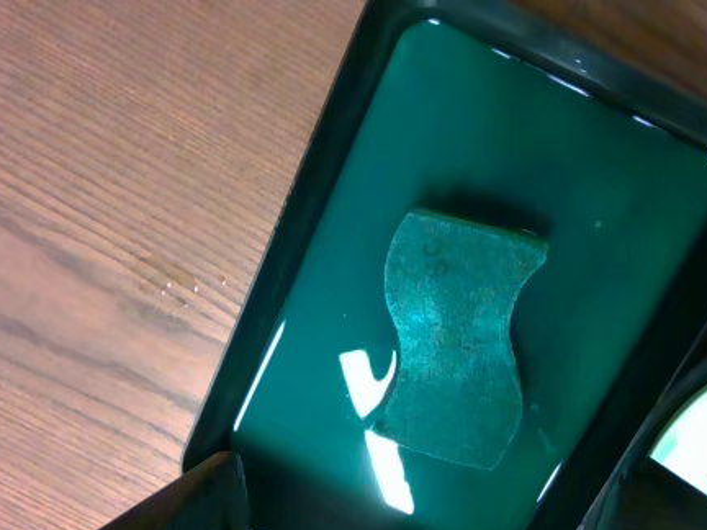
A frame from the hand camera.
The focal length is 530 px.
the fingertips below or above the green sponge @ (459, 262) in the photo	below
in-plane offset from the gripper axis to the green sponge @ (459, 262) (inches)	right 0.5 / down 0.9
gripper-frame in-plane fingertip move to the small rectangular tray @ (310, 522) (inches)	left 2.6 / down 6.5
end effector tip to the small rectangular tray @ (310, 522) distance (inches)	8.8
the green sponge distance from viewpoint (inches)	9.6
